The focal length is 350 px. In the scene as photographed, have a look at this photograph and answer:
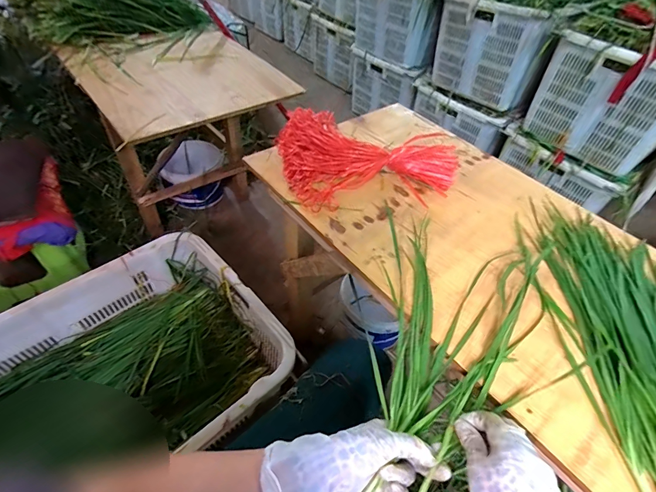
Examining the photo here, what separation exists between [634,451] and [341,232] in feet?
1.451

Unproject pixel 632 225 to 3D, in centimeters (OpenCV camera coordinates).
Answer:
(153.7, -10.5, 177.3)

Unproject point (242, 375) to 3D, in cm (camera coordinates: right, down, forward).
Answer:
(-19.7, 30.0, 81.4)

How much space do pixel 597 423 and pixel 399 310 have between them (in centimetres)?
25.4

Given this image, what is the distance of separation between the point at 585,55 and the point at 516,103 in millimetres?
330

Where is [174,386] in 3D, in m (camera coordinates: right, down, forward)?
(-0.338, 0.309, 0.776)

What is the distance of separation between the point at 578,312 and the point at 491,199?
0.260 m

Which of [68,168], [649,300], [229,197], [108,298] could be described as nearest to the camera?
[649,300]

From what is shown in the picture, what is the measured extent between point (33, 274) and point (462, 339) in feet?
4.358

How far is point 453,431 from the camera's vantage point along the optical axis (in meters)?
0.389

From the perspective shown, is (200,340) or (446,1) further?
(446,1)

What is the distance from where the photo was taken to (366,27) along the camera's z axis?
6.338 feet

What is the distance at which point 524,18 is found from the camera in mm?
1292

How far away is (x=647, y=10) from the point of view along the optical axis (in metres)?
1.088

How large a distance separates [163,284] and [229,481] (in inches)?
26.96

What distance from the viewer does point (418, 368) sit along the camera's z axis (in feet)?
1.426

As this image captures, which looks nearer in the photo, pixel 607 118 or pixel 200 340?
pixel 200 340

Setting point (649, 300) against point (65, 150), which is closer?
point (649, 300)

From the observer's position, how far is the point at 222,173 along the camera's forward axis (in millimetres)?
1358

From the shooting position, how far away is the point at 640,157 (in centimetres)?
120.5

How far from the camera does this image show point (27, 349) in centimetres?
76.4

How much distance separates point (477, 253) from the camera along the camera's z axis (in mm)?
572

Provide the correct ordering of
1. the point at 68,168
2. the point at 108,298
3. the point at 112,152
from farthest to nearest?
the point at 112,152 → the point at 68,168 → the point at 108,298
